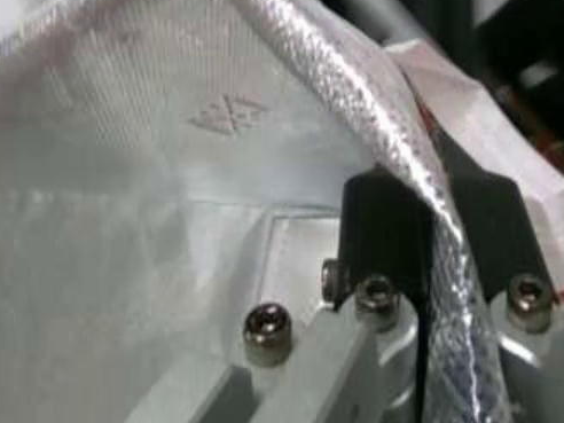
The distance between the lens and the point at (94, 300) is 0.211 meters.
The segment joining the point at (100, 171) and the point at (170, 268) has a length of 0.035 meters.
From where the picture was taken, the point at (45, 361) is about 0.211 meters away.
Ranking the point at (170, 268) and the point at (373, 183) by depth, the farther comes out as the point at (170, 268).
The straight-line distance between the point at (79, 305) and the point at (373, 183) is 0.133 meters.
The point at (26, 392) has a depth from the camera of 0.210 meters.
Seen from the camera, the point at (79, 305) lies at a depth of 0.211 meters.
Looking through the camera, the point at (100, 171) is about 0.197 meters away.
